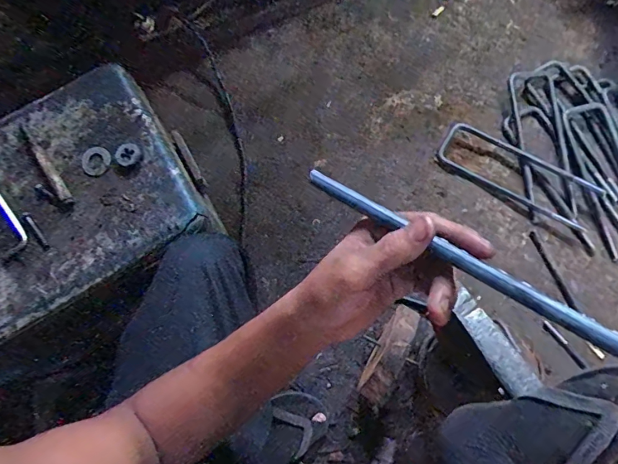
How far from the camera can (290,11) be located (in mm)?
1136

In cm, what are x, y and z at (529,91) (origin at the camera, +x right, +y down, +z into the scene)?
(54.1, -34.5, 108.5)

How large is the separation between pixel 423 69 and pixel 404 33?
12.8 centimetres

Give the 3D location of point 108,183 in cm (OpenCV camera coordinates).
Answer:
(-30.1, -7.3, 66.3)

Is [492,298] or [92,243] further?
[492,298]

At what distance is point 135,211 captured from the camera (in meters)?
0.647

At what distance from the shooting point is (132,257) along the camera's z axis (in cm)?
63.1

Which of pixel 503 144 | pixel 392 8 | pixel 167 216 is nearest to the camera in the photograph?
pixel 167 216

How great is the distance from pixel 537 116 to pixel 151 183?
906 mm

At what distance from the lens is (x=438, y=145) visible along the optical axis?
1.075 m

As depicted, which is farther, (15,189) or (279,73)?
(279,73)

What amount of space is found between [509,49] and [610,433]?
0.947m

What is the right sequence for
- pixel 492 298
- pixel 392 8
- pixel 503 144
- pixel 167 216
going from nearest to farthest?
pixel 167 216 → pixel 492 298 → pixel 503 144 → pixel 392 8

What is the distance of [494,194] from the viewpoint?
1.029 metres

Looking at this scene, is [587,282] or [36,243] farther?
[587,282]

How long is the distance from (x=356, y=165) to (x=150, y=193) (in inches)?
21.83

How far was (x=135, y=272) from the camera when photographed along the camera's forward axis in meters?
0.635

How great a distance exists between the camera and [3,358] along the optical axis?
0.611 metres

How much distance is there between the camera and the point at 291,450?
810mm

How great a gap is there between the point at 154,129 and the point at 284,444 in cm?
59.4

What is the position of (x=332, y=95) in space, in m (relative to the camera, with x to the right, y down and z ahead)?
(0.058, -0.340, 1.105)

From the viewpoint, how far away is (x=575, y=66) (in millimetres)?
1090

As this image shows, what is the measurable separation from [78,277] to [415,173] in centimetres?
75.2
